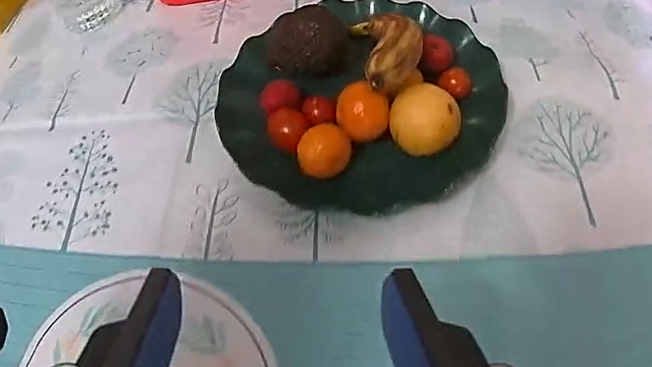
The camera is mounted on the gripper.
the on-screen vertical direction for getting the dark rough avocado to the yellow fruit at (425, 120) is down
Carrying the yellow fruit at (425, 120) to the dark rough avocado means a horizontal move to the left in the frame.
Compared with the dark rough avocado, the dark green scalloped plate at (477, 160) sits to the right in the photo.
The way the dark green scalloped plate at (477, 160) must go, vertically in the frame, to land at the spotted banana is up.
